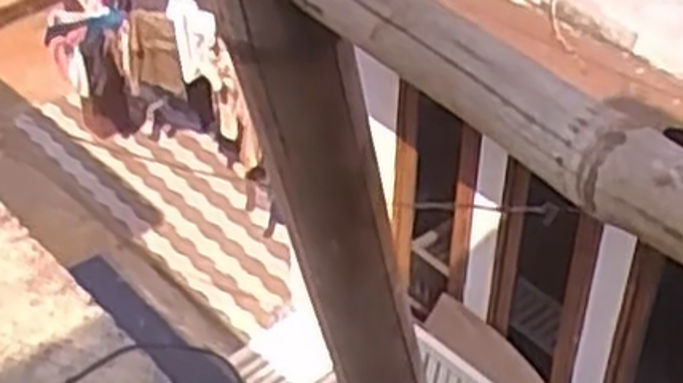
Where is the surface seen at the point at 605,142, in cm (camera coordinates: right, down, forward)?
(9.4, -1.7, 39.5)

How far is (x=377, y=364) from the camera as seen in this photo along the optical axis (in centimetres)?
80.2

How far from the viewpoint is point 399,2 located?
46.9cm

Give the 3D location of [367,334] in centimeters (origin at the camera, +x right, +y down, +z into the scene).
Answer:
(1.8, 9.8, 76.8)

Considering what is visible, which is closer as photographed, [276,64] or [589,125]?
[589,125]

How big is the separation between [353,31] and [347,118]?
0.122 metres

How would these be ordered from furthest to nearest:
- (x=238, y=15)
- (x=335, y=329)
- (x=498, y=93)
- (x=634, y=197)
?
(x=335, y=329)
(x=238, y=15)
(x=498, y=93)
(x=634, y=197)

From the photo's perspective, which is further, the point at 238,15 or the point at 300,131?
the point at 300,131

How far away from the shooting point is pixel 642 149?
38.6cm

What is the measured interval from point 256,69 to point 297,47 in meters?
0.024

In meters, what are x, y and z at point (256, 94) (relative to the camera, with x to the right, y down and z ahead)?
(-0.044, -0.050, 0.577)

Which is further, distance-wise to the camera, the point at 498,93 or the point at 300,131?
the point at 300,131

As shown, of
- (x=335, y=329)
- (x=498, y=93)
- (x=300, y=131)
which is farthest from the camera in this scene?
(x=335, y=329)

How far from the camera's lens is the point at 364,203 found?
66.4 cm

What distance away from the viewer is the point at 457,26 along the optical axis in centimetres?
45.7

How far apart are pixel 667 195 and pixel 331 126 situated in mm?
259

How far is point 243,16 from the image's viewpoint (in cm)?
53.4

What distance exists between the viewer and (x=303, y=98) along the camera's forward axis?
0.582m

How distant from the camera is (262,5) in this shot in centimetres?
52.0

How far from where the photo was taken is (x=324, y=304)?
29.39 inches

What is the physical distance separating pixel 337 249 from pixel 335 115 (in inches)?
4.96

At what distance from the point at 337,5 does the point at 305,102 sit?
0.098 metres
